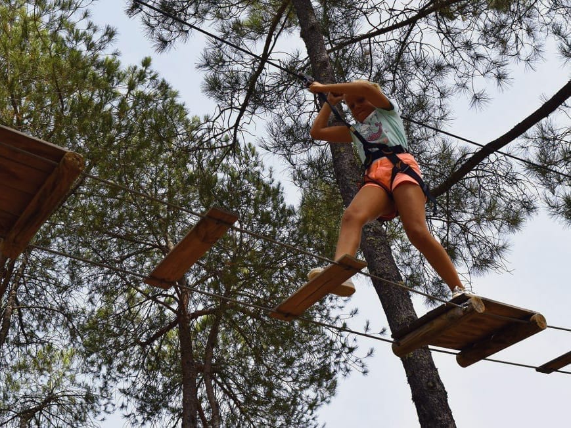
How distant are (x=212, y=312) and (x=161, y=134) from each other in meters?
1.79

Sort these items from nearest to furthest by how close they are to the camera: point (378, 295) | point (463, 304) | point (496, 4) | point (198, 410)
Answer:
point (463, 304), point (378, 295), point (496, 4), point (198, 410)

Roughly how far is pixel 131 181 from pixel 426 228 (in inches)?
149

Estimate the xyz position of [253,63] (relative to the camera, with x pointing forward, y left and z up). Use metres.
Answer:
(6.16, 0.29, 1.37)

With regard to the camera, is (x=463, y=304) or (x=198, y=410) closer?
(x=463, y=304)

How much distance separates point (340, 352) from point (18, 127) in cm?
376

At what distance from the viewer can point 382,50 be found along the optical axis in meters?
6.13

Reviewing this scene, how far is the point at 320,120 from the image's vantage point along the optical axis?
11.7 ft

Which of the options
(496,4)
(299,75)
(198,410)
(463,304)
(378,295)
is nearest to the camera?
(463,304)

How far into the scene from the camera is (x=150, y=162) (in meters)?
6.47

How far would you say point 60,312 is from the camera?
6.76m

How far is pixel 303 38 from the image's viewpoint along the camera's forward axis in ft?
17.1

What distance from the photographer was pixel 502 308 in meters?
3.09

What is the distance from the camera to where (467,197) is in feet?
20.2

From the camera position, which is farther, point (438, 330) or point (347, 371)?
point (347, 371)

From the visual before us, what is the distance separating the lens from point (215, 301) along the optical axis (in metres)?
6.64

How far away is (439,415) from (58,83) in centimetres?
459

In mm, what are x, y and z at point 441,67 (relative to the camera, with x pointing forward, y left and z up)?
(6227, -1442, 1354)

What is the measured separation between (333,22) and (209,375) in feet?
11.6

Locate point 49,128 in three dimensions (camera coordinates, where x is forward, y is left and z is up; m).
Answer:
(6.01, 2.10, 0.76)

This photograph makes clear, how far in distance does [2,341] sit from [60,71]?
2604 mm

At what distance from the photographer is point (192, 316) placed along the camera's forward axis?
662cm

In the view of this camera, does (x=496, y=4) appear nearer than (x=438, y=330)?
No
